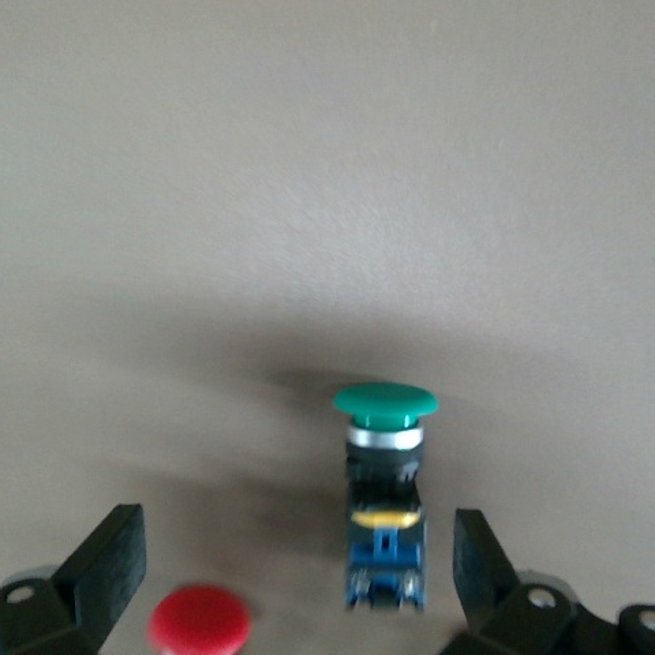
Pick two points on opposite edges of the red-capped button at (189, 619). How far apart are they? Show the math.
True size ≈ 4.0 cm
Edges: (149, 619), (251, 619)
Size in pixels = 251 - 149 = 102 px
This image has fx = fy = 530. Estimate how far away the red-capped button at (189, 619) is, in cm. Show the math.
Depth = focal length * true size / size in pixels = 530 * 4.0 / 102 = 20.8 cm
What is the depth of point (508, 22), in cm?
20.6
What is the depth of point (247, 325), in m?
0.22
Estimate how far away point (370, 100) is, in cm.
20.9
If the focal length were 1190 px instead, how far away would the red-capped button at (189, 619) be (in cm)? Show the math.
Depth = focal length * true size / size in pixels = 1190 * 4.0 / 102 = 46.7 cm
